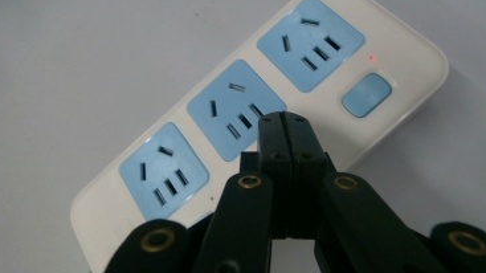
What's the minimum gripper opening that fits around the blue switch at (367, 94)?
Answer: My estimate is 0.4 inches.
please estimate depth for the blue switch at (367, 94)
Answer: Depth: 4.3 inches.
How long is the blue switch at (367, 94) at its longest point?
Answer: 0.7 inches end to end.
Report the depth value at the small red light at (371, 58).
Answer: Approximately 4.4 inches.
